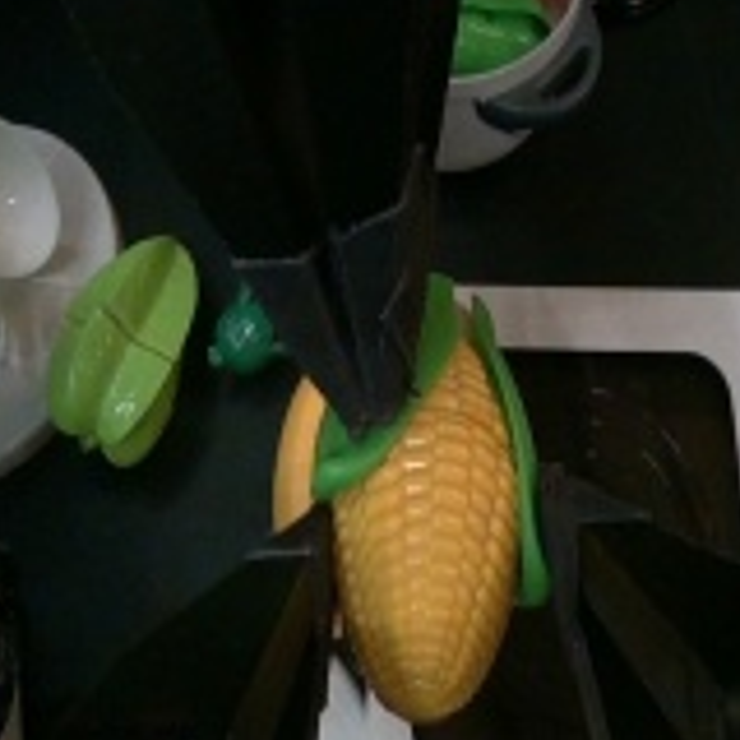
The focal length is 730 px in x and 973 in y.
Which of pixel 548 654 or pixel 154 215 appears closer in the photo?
pixel 548 654

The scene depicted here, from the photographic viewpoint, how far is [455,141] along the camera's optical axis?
1.019ft

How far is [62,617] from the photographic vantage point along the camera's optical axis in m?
0.284

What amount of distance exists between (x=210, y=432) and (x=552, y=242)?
0.528ft

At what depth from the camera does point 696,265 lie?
0.312 metres

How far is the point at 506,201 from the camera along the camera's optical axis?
0.332 metres

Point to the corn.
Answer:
[423,543]

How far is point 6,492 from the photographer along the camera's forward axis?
0.995 feet

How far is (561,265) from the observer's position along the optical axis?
0.318 metres

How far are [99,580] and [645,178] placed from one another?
0.269 metres

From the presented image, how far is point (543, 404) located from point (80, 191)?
217mm

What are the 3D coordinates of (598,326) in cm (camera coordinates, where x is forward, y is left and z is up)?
(27.2, -8.7, 1.3)

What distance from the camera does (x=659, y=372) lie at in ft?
0.871

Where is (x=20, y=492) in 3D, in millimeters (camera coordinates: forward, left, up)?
(303, 141, -37)

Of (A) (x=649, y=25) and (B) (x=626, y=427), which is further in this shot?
(A) (x=649, y=25)

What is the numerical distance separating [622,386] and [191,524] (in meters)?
0.171

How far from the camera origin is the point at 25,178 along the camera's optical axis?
294mm

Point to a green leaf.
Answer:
(501,395)
